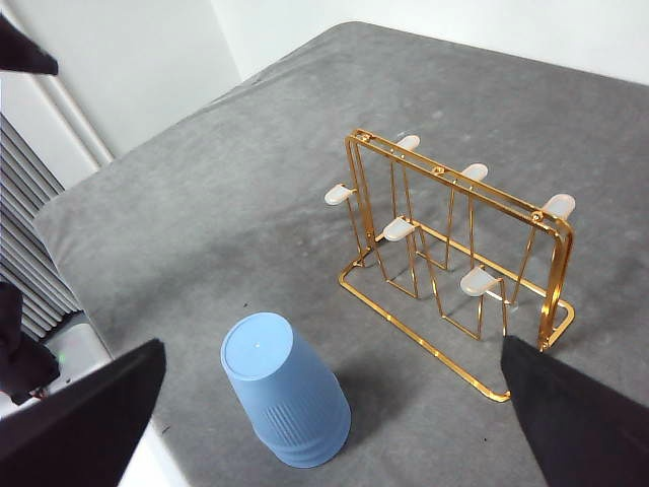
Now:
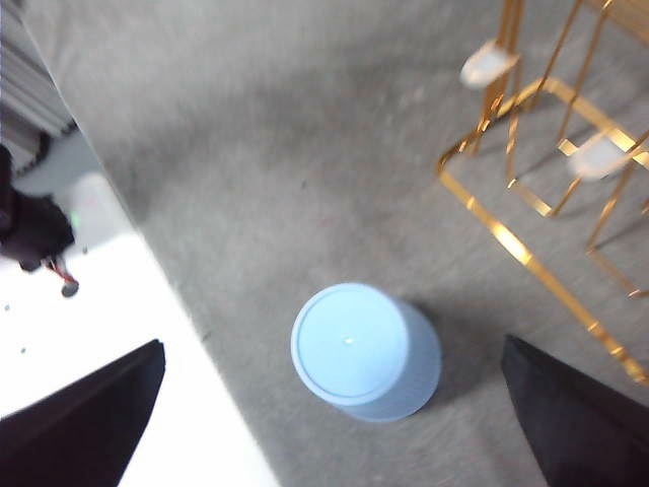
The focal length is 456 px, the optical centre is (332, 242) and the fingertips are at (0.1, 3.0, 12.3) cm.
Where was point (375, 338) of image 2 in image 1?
[273, 340]
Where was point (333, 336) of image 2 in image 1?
[249, 343]
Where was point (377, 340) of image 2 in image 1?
[274, 341]
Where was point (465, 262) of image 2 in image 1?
[364, 338]
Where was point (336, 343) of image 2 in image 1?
[251, 347]
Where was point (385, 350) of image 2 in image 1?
[279, 345]
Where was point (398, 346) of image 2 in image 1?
[286, 341]
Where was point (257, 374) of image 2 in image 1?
[206, 453]
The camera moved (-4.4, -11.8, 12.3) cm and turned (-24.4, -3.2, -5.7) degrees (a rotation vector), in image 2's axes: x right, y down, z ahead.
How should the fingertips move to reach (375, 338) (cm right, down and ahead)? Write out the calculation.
Match in image 1: (273, 340)
Lens distortion: small
Without the rotation = (273, 340) rotated by (24.4, 3.2, 5.7) degrees = (299, 138)
Shift in y = 138 - 338 = -200 px
Pixels from centre = 138 - 242 = -104 px
Depth = (focal length * move down - pixels from centre * move ahead) / shift = (456 * (-11.8) - (-104) * 12.3) / (-200) = (-5380.8 - (-1279.2)) / (-200) = -4101.6 / (-200) = 20.5 cm
Right of the camera = (x - centre x) * depth / focal length = (375 - 332) * 20.5 / 456 = 1.9 cm
Down from the camera = (y - centre y) * depth / focal length = (338 - 242) * 20.5 / 456 = 4.3 cm
Offset = (right, down, depth) - fingertips = (1.9, 4.3, 20.5) - (0.1, 3.0, 12.3) = (1.8, 1.3, 8.2) cm
Would the fingertips close on that exact spot? no
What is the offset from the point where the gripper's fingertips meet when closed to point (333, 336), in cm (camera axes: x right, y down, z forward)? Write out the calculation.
Match in image 1: (249, 343)
Lens distortion: small
Without the rotation = (249, 343) rotated by (24.4, 3.2, 5.7) degrees = (276, 139)
Shift in y = 139 - 336 = -197 px
Pixels from centre = 139 - 242 = -103 px
Depth = (focal length * move down - pixels from centre * move ahead) / shift = (456 * (-11.8) - (-103) * 12.3) / (-197) = (-5380.8 - (-1266.9)) / (-197) = -4113.9 / (-197) = 20.9 cm
Right of the camera = (x - centre x) * depth / focal length = (333 - 332) * 20.9 / 456 = 0.0 cm
Down from the camera = (y - centre y) * depth / focal length = (336 - 242) * 20.9 / 456 = 4.3 cm
Offset = (right, down, depth) - fingertips = (0.0, 4.3, 20.9) - (0.1, 3.0, 12.3) = (-0.1, 1.3, 8.6) cm
Would the fingertips close on that exact spot? no
